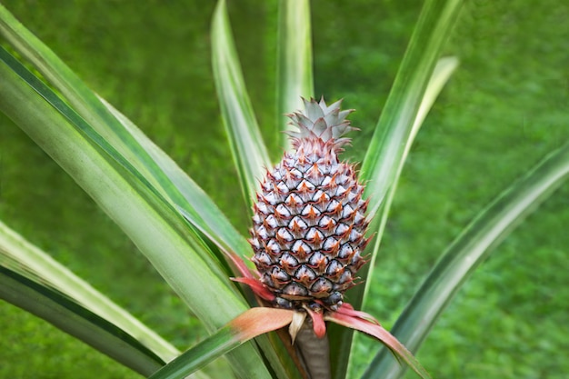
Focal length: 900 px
Input: Roughly how long would you say the pineapple crown is? Roughly is fine. Say it as you would aloud.
Output: two inches
Input: Is the pineapple's width under 2 inches? Reply YES or NO.
Output: NO
Input: Figure out the length of the pineapple. Roughly is fine. Say it as you would aloud.
Output: six inches
